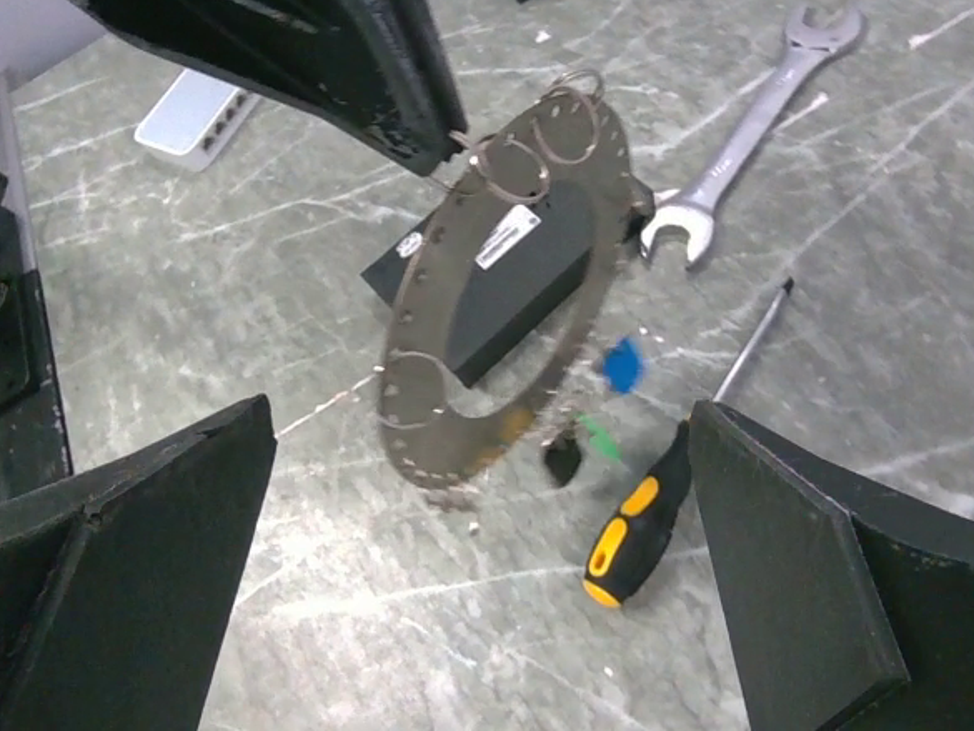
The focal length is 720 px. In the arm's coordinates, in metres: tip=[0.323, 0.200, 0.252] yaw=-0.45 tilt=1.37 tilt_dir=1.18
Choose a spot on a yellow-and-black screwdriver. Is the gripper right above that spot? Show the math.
Yellow-and-black screwdriver: at (635, 535)
Where the gripper would land: (613, 583)
Error right in the picture ≈ 0.011 m
Error up in the picture ≈ 0.020 m
Picture right, in the arm's axes = (cos(yaw), sin(yaw)) = (cos(-0.45), sin(-0.45)) = (0.900, -0.435)
Picture up, in the arm's axes = (-sin(yaw), cos(yaw)) = (0.435, 0.900)
Move = error right · picture right + error up · picture up = 0.011 · (0.900, -0.435) + 0.020 · (0.435, 0.900) = (0.019, 0.013) m
New position = tip + move = (0.323, 0.200) + (0.019, 0.013) = (0.342, 0.213) m
Length of the move = √(0.019² + 0.013²) = 0.023 m
Lined up (within 0.02 m)? 0.023 ≥ 0.02, so no
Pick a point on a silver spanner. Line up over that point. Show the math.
Silver spanner: at (816, 44)
Where the gripper would land: (613, 583)
Error right in the picture ≈ 0.149 m
Error up in the picture ≈ 0.328 m
Picture right, in the arm's axes = (cos(yaw), sin(yaw)) = (cos(-0.45), sin(-0.45)) = (0.900, -0.435)
Picture up, in the arm's axes = (-sin(yaw), cos(yaw)) = (0.435, 0.900)
Move = error right · picture right + error up · picture up = 0.149 · (0.900, -0.435) + 0.328 · (0.435, 0.900) = (0.277, 0.230) m
New position = tip + move = (0.323, 0.200) + (0.277, 0.230) = (0.600, 0.430) m
Length of the move = √(0.277² + 0.230²) = 0.360 m
Lined up before the move (within 0.02 m)? 0.360 ≥ 0.02, so no
